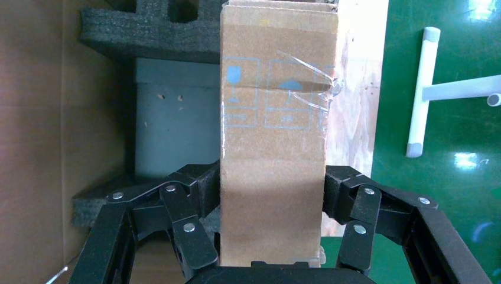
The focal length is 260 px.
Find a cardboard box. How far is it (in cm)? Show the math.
Position in the image: (275, 93)
Endpoints: (221, 132), (324, 133)
Apparent size = √((324 - 221)² + (133 - 132)²) = 103 px
Physical size ≈ 4.8 cm
Depth = focal length × physical size / apparent size = 260 × 4.8 / 103 = 12.1 cm
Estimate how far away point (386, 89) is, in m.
0.451
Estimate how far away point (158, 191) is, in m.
0.110
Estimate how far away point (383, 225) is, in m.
0.108
